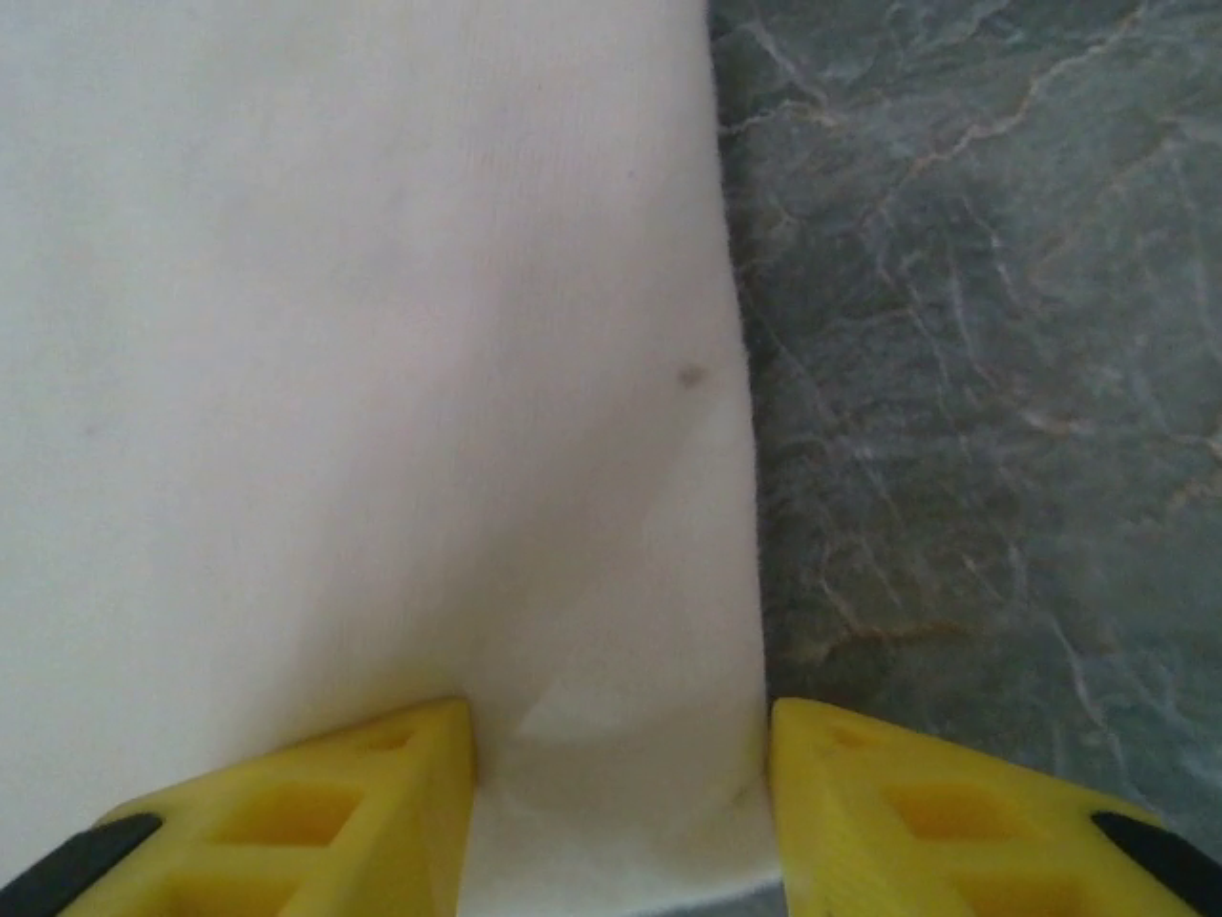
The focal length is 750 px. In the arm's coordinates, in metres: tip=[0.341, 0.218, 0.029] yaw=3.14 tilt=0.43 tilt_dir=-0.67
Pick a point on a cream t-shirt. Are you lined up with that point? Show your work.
Cream t-shirt: pixel (384, 344)
Going straight down, the gripper lands at: (621, 733)
Gap right in the picture ≈ -0.030 m
Gap up in the picture ≈ 0.048 m
Picture right, in the arm's axes = (cos(yaw), sin(yaw)) = (cos(3.14), sin(3.14)) = (-1.000, 0.002)
Picture up, in the arm's axes = (-sin(yaw), cos(yaw)) = (-0.002, -1.000)
Move = gap right · picture right + gap up · picture up = -0.030 · (-1.000, 0.002) + 0.048 · (-0.002, -1.000) = (0.030, -0.048) m
Target = tip + move = (0.341, 0.218) + (0.030, -0.048) = (0.371, 0.170) m
Length of the move = √(0.030² + (-0.048)²) = 0.057 m
Lined up (within 0.02 m)? 0.057 ≥ 0.02, so no
